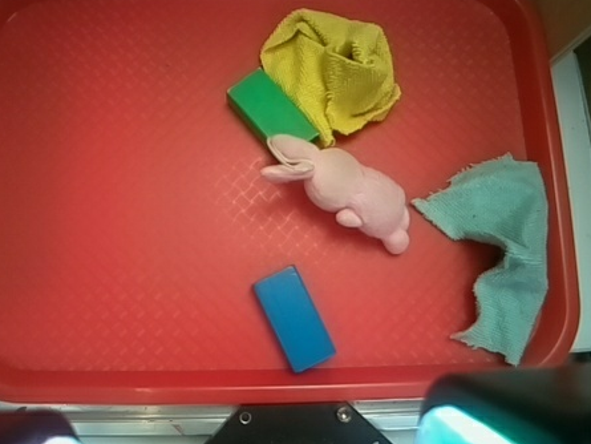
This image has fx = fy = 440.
Operator: What's the camera depth reading for the point at (339, 382)?
Robot: 263 millimetres
Operator: Compute the depth difference, the point at (460, 76) minus the point at (148, 309).
Robot: 44 millimetres
Operator: Could you estimate how far the point at (436, 307) is from the camera?
Robot: 290 millimetres
Operator: How much is the distance from the point at (460, 76) to the point at (339, 382)?
Robot: 225 millimetres
Operator: Straight-line distance, the point at (307, 376) to the point at (280, 285)?
Robot: 60 millimetres
Operator: Where along the depth axis is the point at (280, 285), counting from the camera?
Robot: 268 millimetres
Operator: Depth to the point at (316, 334), please.
Robot: 266 millimetres
Operator: If I'm looking through this camera, how far away is the point at (307, 376)?
Robot: 267 millimetres
